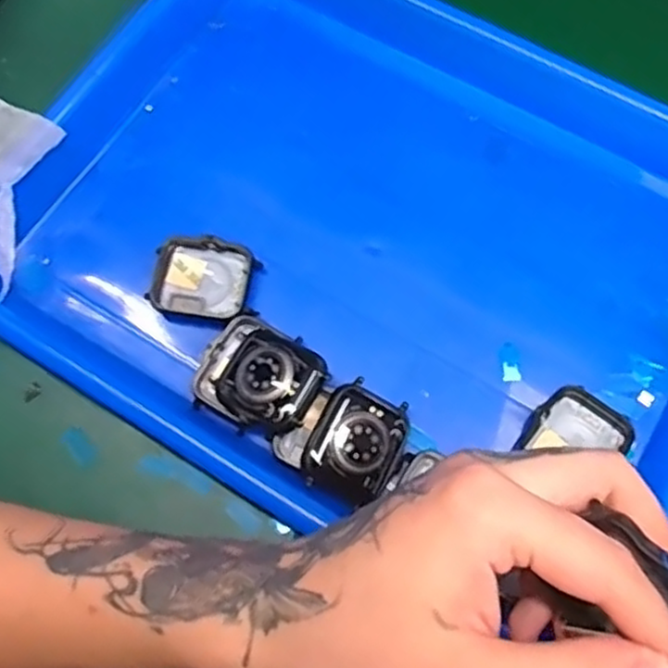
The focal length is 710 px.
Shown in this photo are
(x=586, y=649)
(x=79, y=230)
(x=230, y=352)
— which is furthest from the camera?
(x=79, y=230)

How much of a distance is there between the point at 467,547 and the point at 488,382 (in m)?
0.130

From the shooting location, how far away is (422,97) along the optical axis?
1.205 feet

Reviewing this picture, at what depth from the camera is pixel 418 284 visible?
13.06 inches

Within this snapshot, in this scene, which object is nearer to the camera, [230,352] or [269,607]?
[269,607]

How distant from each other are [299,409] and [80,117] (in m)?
0.181

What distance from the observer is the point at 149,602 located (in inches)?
8.76

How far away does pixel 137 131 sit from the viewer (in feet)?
1.208

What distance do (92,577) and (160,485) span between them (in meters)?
0.084

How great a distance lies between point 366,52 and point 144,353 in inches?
7.70

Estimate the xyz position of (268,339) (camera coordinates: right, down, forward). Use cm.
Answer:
(-2.8, 0.2, 30.9)

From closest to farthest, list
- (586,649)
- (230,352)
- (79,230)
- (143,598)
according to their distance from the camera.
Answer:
(586,649) → (143,598) → (230,352) → (79,230)

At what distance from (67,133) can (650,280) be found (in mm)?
285

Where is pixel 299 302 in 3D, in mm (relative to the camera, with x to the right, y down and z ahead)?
(-15, -15, 329)

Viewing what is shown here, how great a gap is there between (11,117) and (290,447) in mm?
193

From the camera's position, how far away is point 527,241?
1.108 feet

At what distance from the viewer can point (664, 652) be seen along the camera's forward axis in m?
0.195

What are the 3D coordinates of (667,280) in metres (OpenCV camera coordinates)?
(0.156, -0.025, 0.324)

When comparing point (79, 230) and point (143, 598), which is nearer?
point (143, 598)

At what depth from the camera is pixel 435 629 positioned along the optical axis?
19.3 cm

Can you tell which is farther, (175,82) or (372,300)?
(175,82)

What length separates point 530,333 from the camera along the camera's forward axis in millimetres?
322

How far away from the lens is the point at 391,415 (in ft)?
0.988
